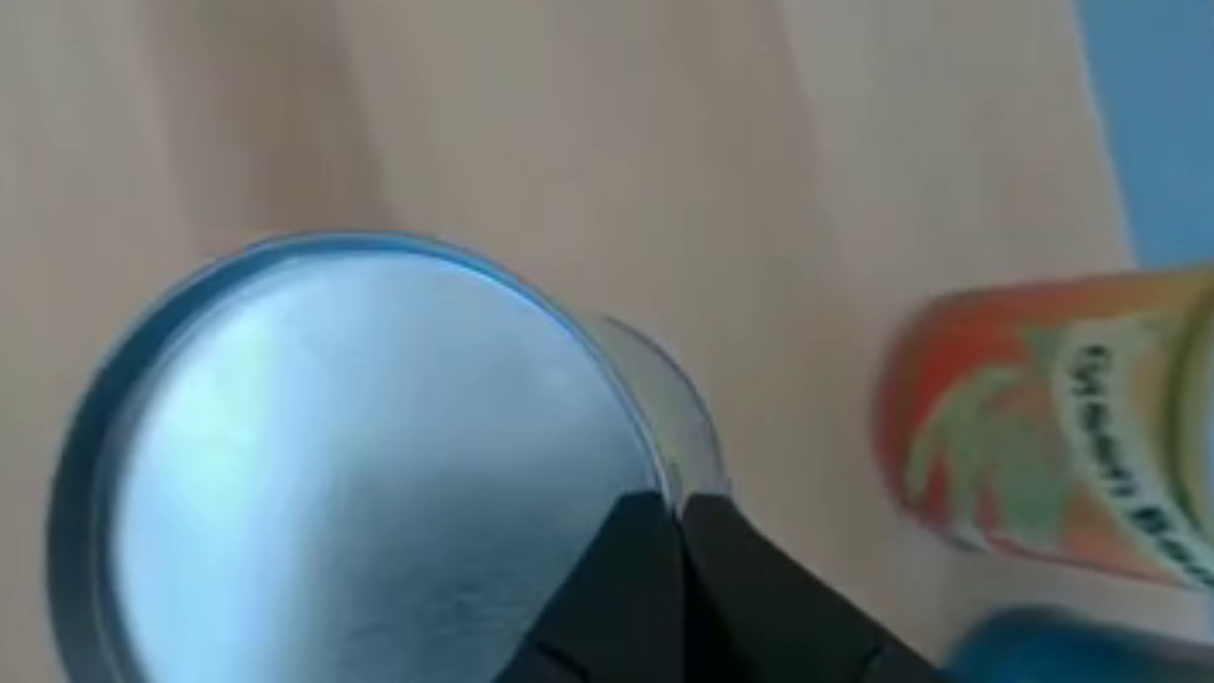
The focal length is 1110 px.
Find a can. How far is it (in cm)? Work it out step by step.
Location: (1205, 427)
Opposite edges: (1186, 269), (1186, 585)
Size in the image = 585 − 269 = 316 px
Physical size ≈ 5.8 cm
Distance = focal length × physical size ÷ size in the image = 1110 × 5.8 ÷ 316 = 20.4 cm
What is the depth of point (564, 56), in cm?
25.6
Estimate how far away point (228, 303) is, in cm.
11.0
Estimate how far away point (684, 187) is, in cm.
26.4
